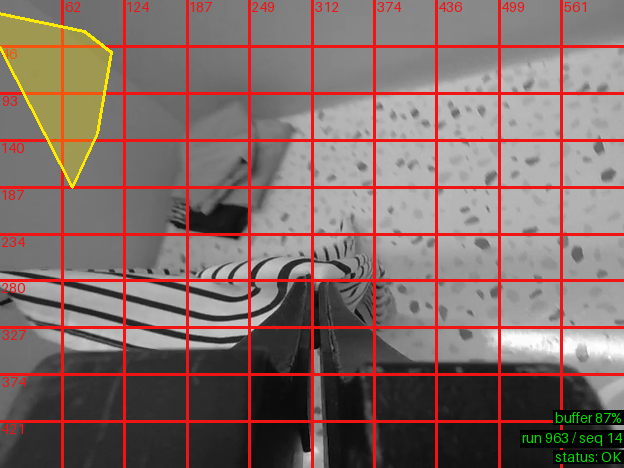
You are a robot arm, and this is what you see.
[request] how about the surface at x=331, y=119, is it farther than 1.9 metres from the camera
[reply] Nope.
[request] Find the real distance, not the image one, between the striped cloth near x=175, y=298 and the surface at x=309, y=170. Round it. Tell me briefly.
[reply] It comes to 0.52 metres.
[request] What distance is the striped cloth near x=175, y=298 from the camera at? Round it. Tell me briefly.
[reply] Somewhere near 0.26 metres.
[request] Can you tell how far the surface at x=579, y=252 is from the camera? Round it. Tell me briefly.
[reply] 0.47 metres.
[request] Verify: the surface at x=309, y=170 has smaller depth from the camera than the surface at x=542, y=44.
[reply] Nope.
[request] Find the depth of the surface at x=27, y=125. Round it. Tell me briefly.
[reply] It's roughly 0.70 metres from the lens.
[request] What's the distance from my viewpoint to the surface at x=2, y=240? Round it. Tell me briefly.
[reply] It's roughly 0.66 metres from the lens.
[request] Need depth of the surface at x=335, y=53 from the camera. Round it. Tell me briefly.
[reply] Looks like 0.68 metres.
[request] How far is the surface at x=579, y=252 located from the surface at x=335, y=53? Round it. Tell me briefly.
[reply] Approximately 0.50 metres.
